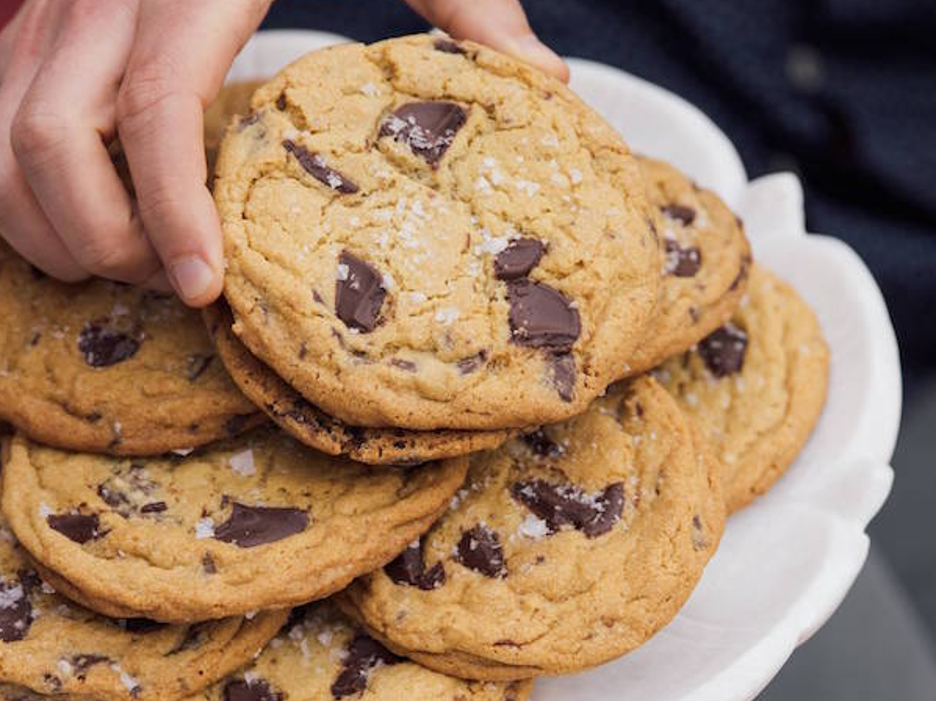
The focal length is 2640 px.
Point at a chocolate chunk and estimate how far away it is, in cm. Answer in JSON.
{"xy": [572, 504], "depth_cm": 54.7}
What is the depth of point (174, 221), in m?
0.511
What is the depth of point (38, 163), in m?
0.531
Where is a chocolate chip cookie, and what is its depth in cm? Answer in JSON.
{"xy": [215, 523], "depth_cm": 52.8}
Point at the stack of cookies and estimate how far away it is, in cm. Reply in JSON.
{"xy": [324, 431], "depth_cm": 51.2}
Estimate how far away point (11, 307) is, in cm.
56.1
